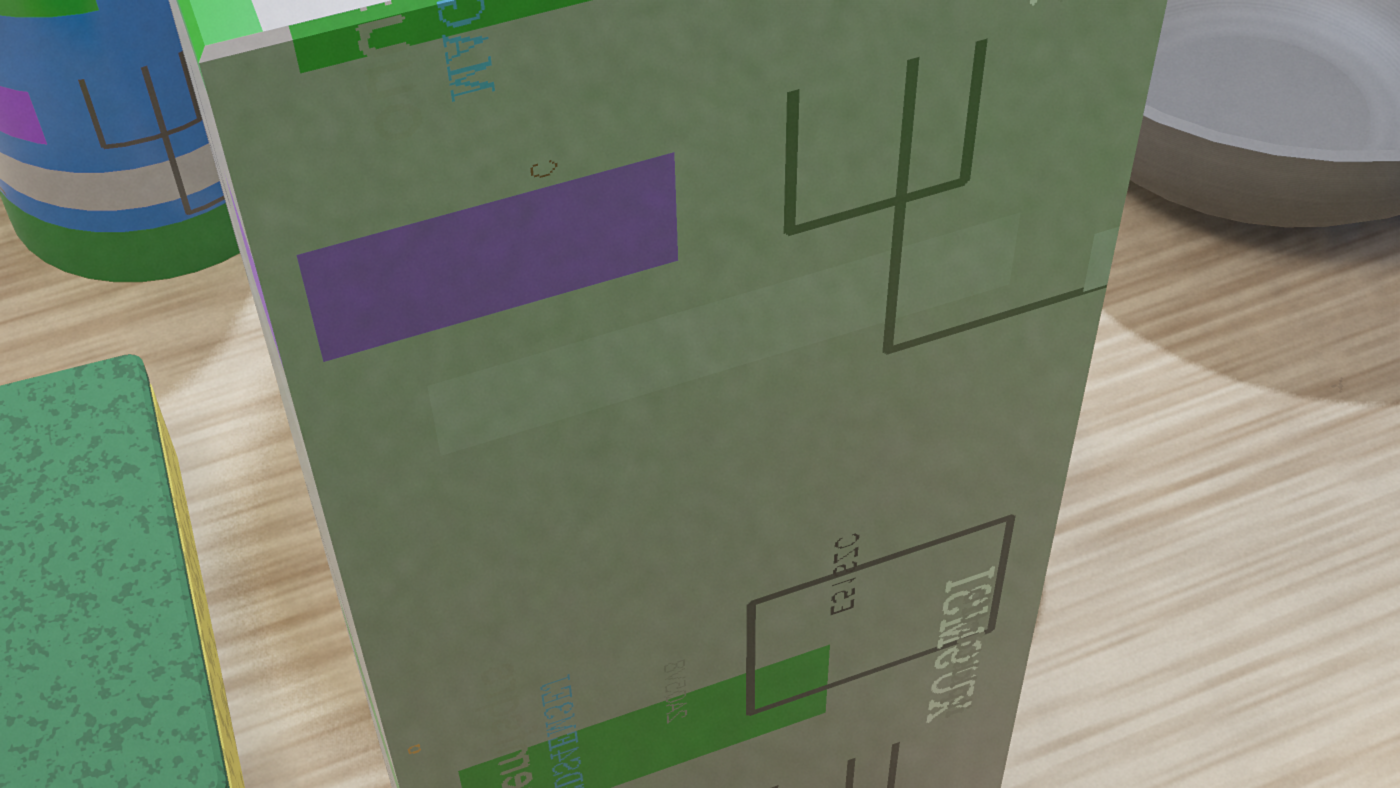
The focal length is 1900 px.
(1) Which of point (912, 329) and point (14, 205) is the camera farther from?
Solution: point (14, 205)
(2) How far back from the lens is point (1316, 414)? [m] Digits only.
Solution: 0.371
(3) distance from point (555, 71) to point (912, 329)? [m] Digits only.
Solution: 0.058
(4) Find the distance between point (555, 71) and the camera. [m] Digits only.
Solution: 0.155
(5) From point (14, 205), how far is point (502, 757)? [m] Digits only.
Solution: 0.221
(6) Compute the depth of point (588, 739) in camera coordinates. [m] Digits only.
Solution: 0.233
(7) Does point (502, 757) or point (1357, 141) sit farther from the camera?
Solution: point (1357, 141)
